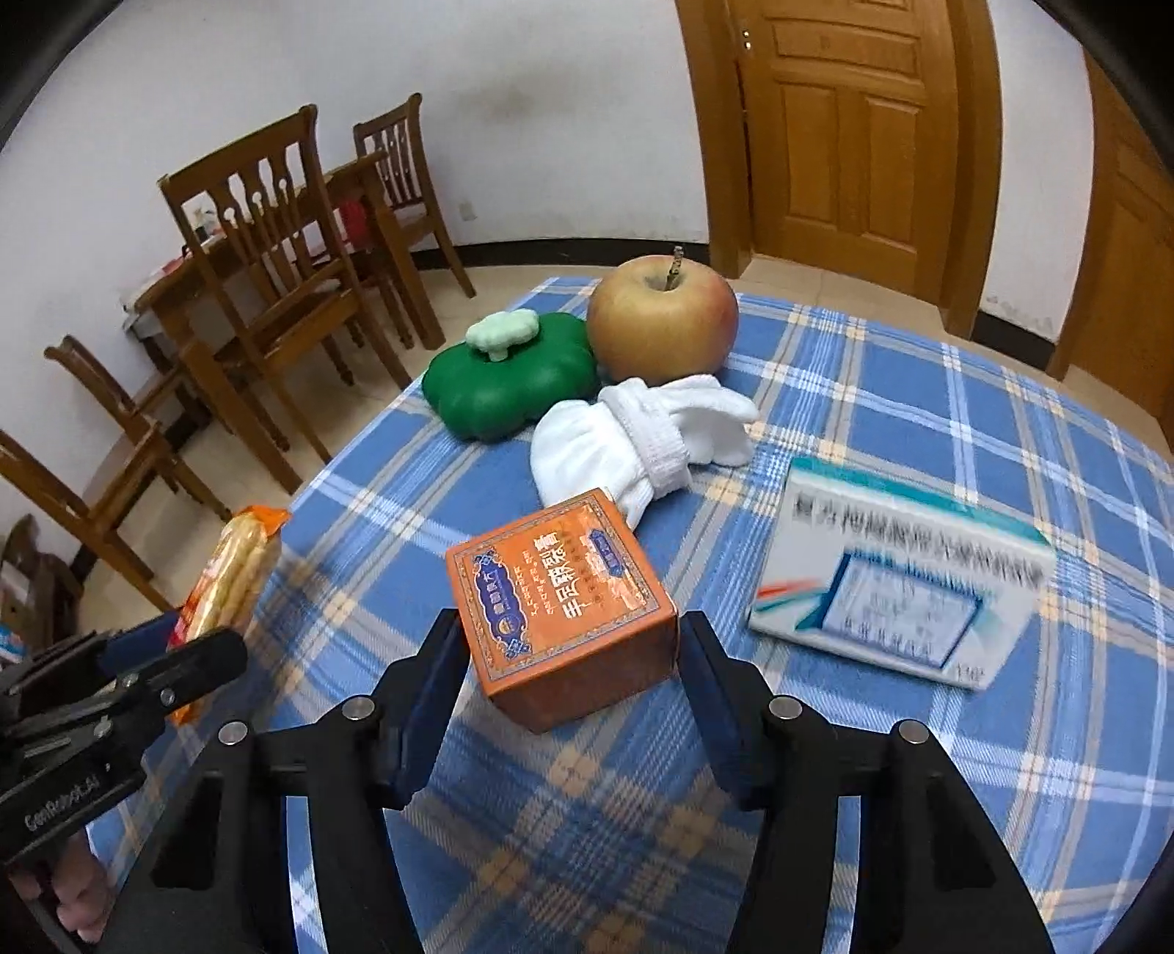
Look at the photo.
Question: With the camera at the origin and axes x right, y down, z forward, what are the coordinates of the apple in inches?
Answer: 1.3, -2.9, 6.7

